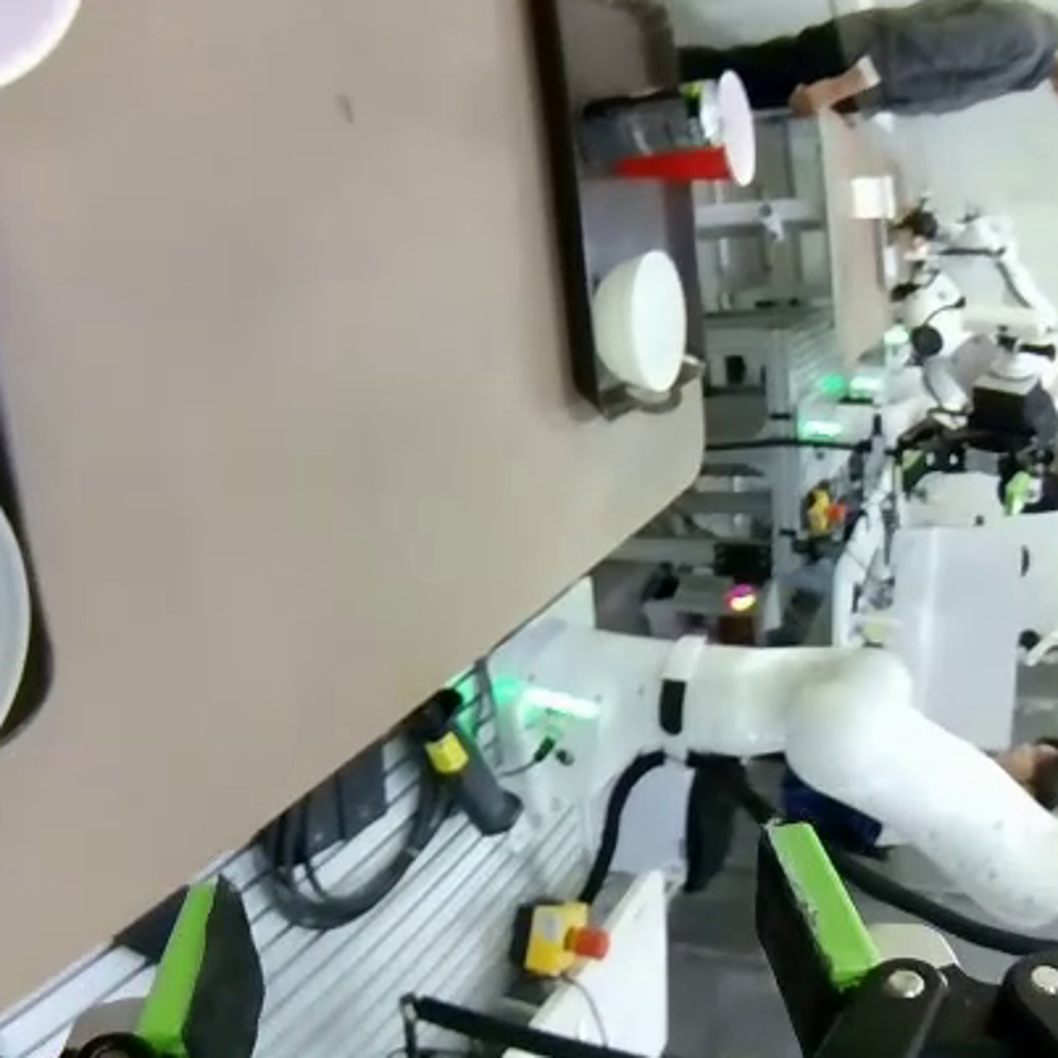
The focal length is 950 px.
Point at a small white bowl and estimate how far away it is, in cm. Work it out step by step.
Pixel: (638, 306)
Edges: (639, 256), (639, 388)
Size in the image = 388 − 256 = 132 px
Actual size ≈ 10.7 cm
Depth = focal length × actual size / size in the image = 950 × 10.7 / 132 = 77.0 cm
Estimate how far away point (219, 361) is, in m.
0.447
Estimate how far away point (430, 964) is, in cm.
102.5
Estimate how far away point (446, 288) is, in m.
0.602
